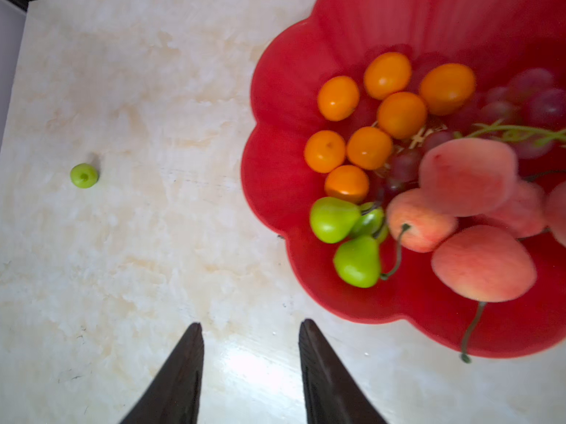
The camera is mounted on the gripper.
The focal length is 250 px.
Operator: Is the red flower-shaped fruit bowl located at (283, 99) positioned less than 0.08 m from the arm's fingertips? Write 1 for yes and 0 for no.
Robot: 0
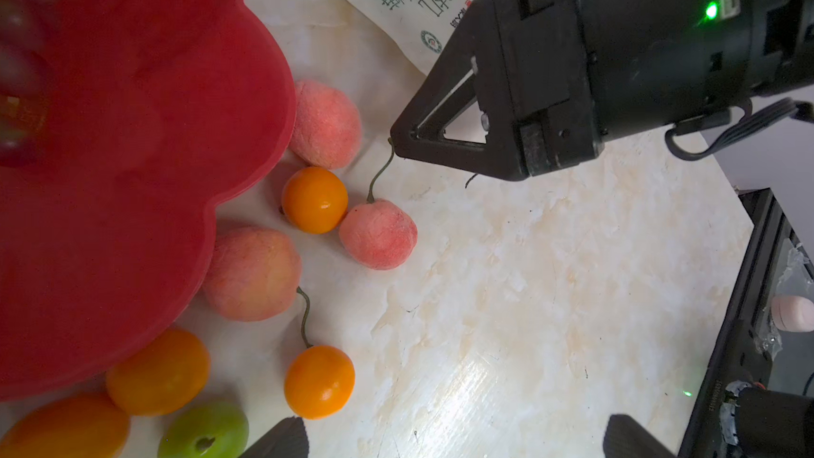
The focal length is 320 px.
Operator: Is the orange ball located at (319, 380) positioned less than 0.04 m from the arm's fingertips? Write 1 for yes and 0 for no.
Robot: 0
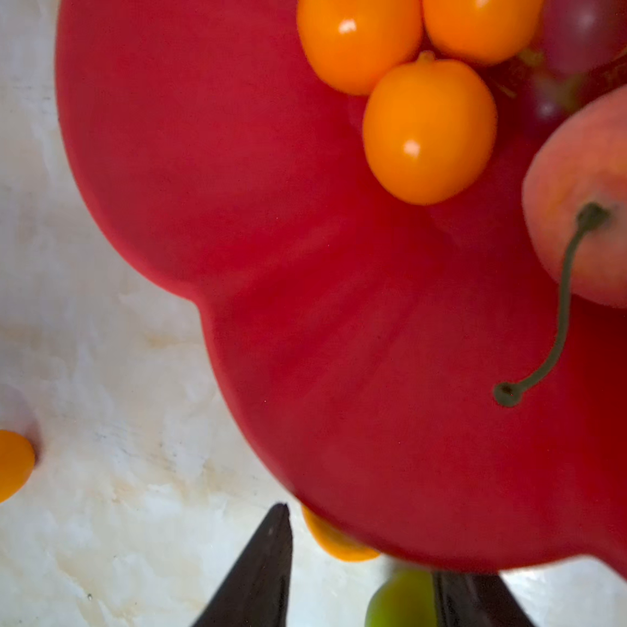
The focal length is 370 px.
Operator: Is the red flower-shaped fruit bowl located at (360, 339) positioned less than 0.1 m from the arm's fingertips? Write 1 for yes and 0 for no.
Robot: 1
